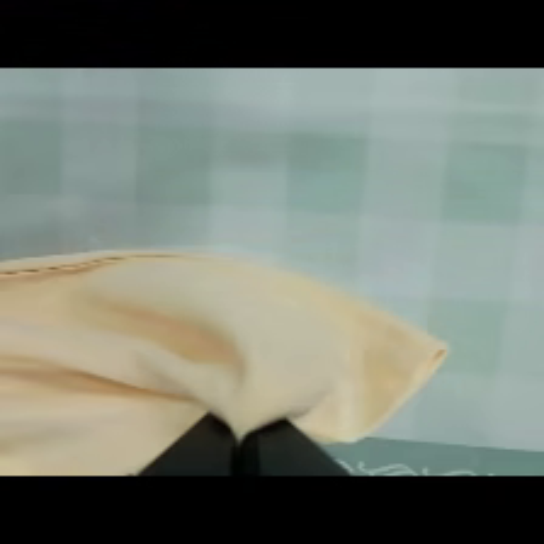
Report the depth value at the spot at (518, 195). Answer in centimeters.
28.2
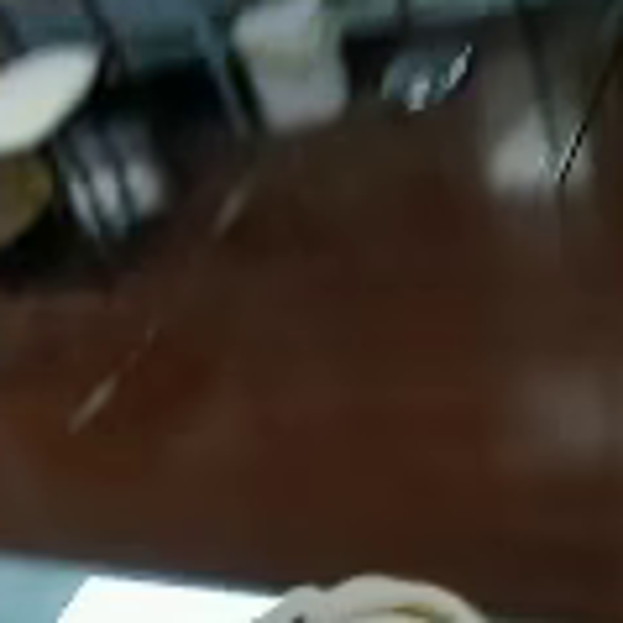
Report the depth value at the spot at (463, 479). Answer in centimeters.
113.5
